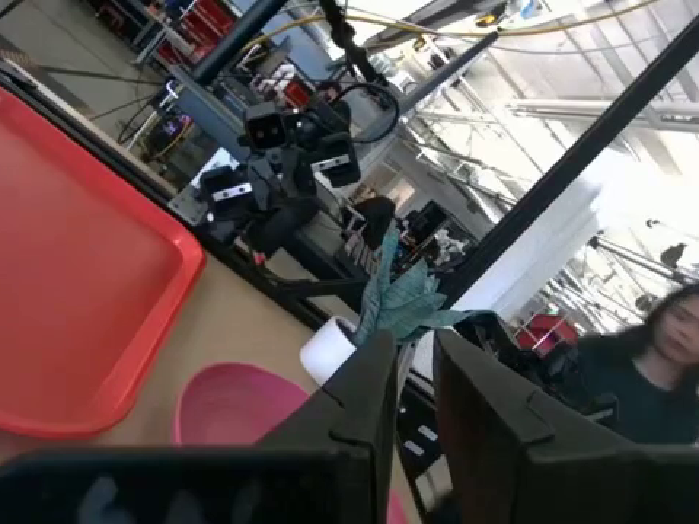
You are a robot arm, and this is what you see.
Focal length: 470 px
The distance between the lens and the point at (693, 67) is 301.1 centimetres.
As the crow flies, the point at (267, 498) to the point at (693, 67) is 398.4 centimetres.
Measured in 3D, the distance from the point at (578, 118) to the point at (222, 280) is 464.0 centimetres.
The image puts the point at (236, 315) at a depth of 64.1 centimetres.
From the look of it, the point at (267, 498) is 3.6 centimetres from the camera.
